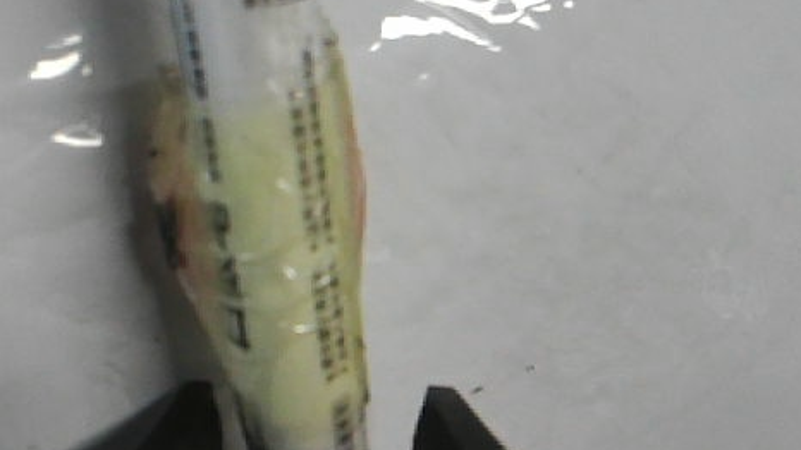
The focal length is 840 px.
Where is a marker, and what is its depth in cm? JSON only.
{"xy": [256, 169], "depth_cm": 8.1}
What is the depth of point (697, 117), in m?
0.155
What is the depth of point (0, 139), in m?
0.096
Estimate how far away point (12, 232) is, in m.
0.100
